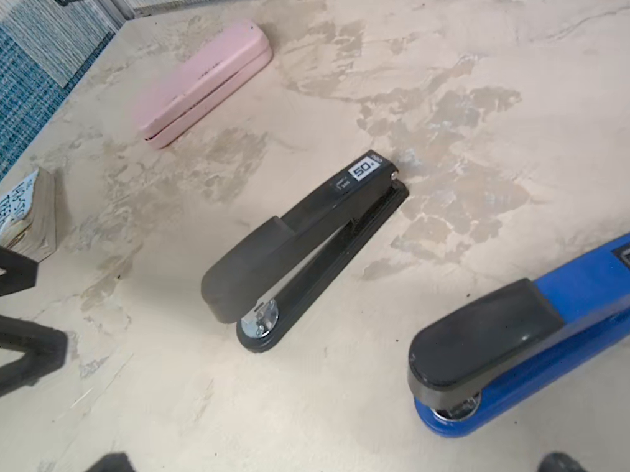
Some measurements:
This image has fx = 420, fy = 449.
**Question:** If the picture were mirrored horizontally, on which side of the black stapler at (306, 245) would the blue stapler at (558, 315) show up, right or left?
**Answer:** Left.

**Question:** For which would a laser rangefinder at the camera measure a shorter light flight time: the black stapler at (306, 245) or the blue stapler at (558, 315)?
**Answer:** The blue stapler.

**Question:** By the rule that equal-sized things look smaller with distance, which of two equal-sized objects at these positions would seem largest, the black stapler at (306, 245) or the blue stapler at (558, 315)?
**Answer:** The blue stapler.

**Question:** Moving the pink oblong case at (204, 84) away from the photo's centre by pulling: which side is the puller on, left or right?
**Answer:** Left.

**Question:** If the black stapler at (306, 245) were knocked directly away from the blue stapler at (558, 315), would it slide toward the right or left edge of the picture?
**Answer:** Left.

